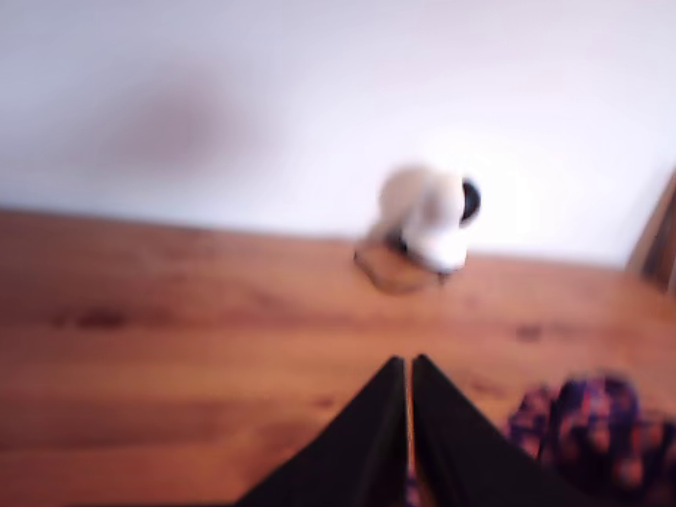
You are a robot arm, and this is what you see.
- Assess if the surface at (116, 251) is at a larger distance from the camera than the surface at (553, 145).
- nope
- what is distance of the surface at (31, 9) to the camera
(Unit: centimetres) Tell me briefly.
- I'd say 64.1 cm.
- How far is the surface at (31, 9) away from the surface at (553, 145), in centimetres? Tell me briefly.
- Approximately 61.1 cm.
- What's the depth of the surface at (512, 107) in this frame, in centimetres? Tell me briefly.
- It's 81.3 cm away.
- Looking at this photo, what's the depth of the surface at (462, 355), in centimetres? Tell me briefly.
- The surface at (462, 355) sits about 63.4 cm away.
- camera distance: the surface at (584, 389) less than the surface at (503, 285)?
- yep
